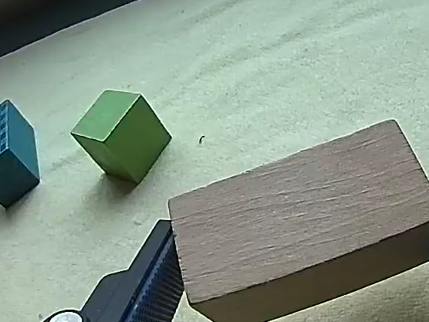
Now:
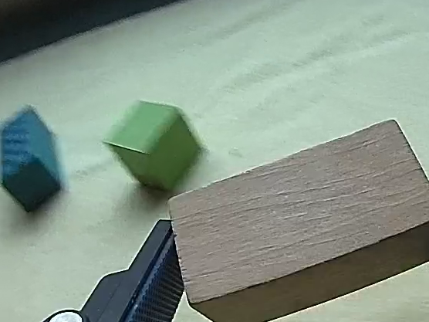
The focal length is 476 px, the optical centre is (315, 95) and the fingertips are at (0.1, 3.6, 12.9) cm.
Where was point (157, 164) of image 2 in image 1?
[123, 154]
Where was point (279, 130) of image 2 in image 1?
[246, 116]
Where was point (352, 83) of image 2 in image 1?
[324, 65]
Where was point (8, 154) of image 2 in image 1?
out of view
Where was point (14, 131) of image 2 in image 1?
out of view
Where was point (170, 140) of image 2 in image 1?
[137, 129]
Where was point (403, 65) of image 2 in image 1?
[378, 44]
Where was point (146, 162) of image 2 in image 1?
[111, 152]
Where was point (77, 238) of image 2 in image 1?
[49, 232]
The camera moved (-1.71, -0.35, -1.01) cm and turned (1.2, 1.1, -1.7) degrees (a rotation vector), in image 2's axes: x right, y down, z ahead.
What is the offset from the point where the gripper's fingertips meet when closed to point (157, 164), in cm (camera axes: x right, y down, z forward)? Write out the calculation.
Same point in image 1: (123, 154)
Lens distortion: too large to triangulate
Estimated depth ≈ 19.1 cm
Right of the camera ≈ -6.7 cm
Down from the camera ≈ 2.9 cm
From the fingertips = (right, down, depth) − fingertips = (-6.7, 2.9, 19.1) − (0.1, 3.6, 12.9) = (-6.8, -0.7, 6.2) cm
Between the fingers? no
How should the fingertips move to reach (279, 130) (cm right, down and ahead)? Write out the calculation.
Same point in image 1: (246, 116)
Lens distortion: small
With the camera's turn undone = (246, 116) rotated by (-1.2, -1.1, 1.7) degrees = (236, 124)
Shift in x = 236 − 279 = -43 px
Pixels from centre = 236 − 315 = -79 px
Depth = (focal length × move right − pixels from centre × move ahead) / shift = (476 × (-1.71) − (-79) × (-1.01)) / (-43) = (-813.96 − 79.79) / (-43) = -893.75 / (-43) = 20.8 cm
Right of the camera = (x − centre x) × depth / focal length = (279 − 315) × 20.8 / 476 = -1.6 cm
Down from the camera = (y − centre y) × depth / focal length = (130 − 95) × 20.8 / 476 = 1.5 cm
From the fingertips = (right, down, depth) − fingertips = (-1.6, 1.5, 20.8) − (0.1, 3.6, 12.9) = (-1.7, -2.1, 7.9) cm
Between the fingers? no
